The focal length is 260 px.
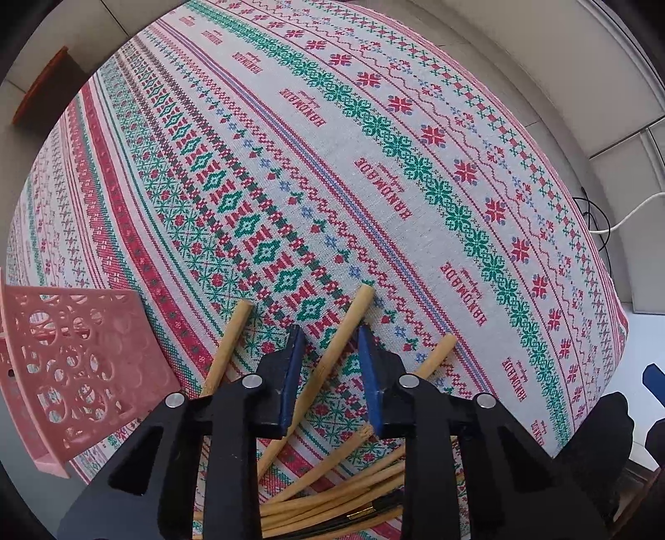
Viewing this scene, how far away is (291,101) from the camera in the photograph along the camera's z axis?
11.3cm

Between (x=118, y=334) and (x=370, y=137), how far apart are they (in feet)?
0.559

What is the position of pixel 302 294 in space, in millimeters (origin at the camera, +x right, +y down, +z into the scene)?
(-13, 10, 112)

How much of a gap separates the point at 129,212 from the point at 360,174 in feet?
0.445

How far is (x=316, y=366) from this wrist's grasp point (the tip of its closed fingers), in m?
0.023

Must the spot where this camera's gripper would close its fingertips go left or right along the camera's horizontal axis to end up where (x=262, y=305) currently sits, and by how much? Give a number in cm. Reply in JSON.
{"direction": "left", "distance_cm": 3.1}

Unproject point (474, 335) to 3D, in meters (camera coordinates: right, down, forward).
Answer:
(0.067, 0.030, 0.106)

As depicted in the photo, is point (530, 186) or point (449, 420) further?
point (530, 186)

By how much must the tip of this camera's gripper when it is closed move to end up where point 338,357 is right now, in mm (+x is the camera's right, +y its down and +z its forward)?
(3, 4, -20)

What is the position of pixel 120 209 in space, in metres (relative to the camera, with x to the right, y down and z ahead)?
(-0.134, -0.039, 0.117)

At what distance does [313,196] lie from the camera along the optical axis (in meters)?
0.111

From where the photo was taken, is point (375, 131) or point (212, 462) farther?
point (375, 131)

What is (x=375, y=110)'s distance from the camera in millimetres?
112

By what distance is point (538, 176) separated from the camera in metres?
0.108

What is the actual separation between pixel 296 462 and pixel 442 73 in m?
0.245

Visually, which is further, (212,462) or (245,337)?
(245,337)

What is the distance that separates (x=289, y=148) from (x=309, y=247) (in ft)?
0.165

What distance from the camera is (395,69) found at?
4.39 inches

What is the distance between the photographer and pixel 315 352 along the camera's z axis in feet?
0.370

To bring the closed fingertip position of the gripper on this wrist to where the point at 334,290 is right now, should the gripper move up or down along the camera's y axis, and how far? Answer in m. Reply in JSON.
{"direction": "up", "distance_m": 0.027}

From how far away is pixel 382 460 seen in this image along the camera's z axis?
0.109 metres

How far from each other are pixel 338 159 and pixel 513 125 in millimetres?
117

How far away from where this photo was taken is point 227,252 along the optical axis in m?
0.113

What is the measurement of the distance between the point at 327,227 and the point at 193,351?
9.2 cm

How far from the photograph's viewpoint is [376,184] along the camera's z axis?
0.362 feet
